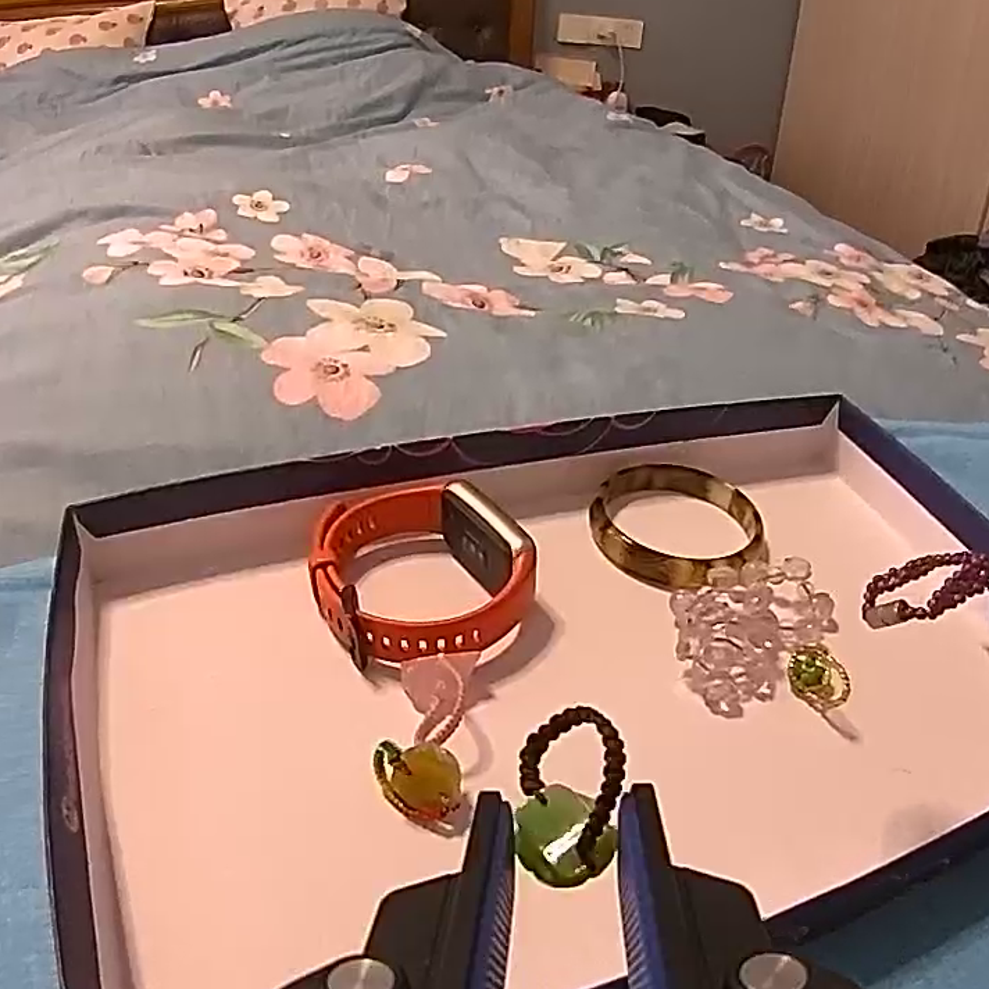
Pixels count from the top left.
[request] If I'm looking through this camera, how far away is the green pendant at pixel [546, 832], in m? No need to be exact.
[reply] 0.13
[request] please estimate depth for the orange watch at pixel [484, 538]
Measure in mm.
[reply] 258
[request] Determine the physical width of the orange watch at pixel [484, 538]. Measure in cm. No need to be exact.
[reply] 6
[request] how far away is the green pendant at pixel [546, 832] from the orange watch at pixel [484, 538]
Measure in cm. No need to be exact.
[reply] 14
